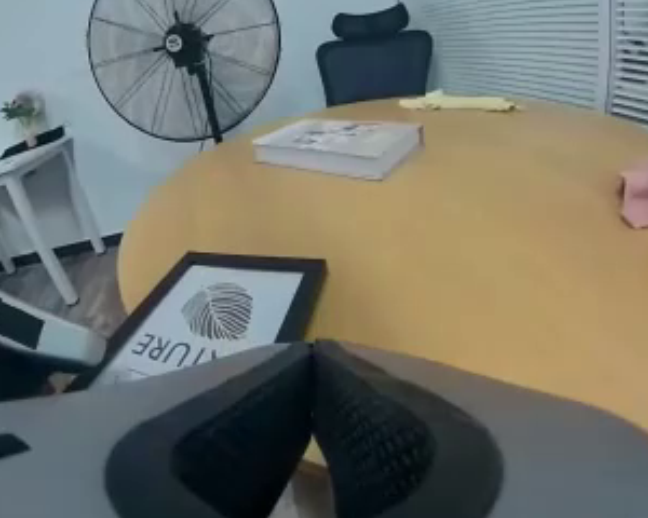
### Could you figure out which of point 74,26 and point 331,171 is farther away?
point 74,26

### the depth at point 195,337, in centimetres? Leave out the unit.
25.3

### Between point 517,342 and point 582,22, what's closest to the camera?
point 517,342

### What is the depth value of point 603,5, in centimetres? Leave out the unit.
48.4

